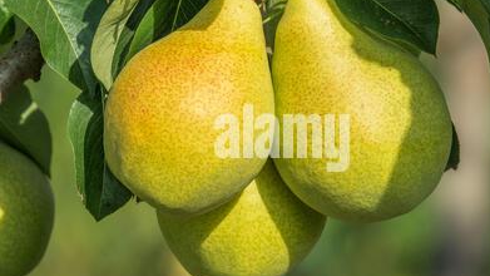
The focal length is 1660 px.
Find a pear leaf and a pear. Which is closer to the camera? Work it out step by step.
Pear leaf: pixel (93, 158), depth ≈ 71.1 cm
Pear: pixel (372, 109), depth ≈ 64.5 cm
Comparison: 64.5 < 71.1
Closer to the camera: pear
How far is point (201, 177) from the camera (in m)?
0.640
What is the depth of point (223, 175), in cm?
64.3
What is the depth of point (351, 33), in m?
0.669
